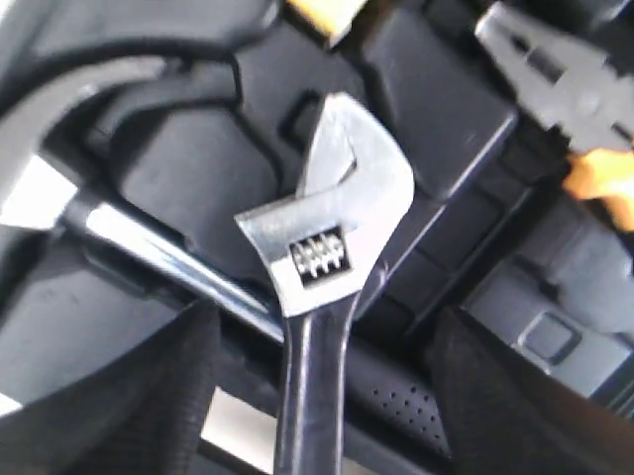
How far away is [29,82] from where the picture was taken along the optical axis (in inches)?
5.07

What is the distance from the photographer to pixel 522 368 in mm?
87

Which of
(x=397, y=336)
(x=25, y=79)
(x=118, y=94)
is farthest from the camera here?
(x=397, y=336)

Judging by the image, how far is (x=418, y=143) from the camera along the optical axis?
0.138 meters

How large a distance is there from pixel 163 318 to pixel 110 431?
83 millimetres

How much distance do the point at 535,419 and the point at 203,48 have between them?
114 mm

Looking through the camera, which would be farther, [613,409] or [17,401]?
[613,409]

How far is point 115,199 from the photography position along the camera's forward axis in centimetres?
14.2

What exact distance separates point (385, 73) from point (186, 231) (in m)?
0.072

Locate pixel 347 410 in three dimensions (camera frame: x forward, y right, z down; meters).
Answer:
(0.161, 0.010, 0.063)

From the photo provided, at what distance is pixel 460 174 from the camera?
14.0 centimetres

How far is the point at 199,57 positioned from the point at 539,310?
13.2 centimetres

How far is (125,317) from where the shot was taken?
0.142 metres

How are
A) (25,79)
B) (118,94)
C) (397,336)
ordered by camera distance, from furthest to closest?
(397,336) → (118,94) → (25,79)

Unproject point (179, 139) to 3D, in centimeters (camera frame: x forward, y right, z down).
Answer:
(13.7, -3.8, -2.2)

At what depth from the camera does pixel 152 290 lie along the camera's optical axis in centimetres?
14.3

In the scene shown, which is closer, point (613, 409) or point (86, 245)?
point (86, 245)

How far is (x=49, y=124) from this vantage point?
0.424 ft

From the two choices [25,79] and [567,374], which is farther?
[567,374]

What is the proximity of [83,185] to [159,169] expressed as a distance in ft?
0.070

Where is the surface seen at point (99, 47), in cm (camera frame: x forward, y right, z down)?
(12.7, -5.6, -4.4)

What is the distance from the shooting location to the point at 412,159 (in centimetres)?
13.9

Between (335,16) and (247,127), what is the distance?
3.9 centimetres
